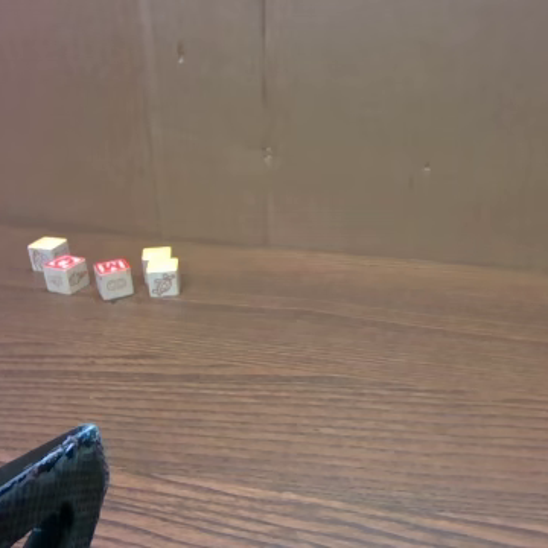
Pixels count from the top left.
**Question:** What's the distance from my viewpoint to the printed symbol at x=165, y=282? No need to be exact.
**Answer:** 20 inches.

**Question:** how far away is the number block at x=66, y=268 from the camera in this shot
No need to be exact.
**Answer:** 20 inches.

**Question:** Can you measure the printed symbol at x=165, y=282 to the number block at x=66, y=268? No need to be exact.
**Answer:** 4 inches.

